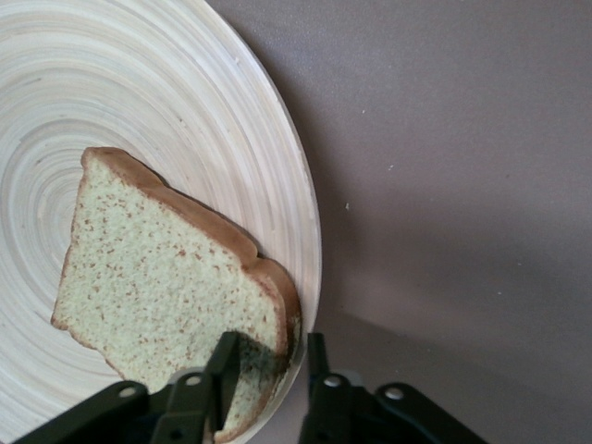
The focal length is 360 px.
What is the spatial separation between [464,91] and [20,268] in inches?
10.95

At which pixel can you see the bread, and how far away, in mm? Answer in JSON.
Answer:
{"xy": [166, 277], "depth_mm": 169}

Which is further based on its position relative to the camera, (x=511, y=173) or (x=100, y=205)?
(x=100, y=205)

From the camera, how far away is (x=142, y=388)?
11.2 cm

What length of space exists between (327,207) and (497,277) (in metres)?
0.089

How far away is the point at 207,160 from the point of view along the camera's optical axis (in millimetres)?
172

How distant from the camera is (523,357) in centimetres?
17.8

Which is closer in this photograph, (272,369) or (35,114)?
(272,369)

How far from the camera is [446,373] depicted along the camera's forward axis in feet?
0.621

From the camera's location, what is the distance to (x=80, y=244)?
0.637ft

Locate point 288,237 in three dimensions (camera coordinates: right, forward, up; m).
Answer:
(-0.005, 0.156, -0.006)

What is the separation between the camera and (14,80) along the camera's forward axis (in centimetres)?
19.2

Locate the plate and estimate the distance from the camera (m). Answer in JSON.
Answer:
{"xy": [138, 83], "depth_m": 0.173}

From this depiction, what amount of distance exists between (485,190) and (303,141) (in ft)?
0.294

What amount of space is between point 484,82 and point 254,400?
172 mm

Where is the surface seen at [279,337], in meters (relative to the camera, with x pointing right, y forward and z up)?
(-0.008, 0.147, -0.047)

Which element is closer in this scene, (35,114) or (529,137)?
(529,137)

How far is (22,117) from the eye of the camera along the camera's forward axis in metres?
0.200

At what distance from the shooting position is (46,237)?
8.68 inches
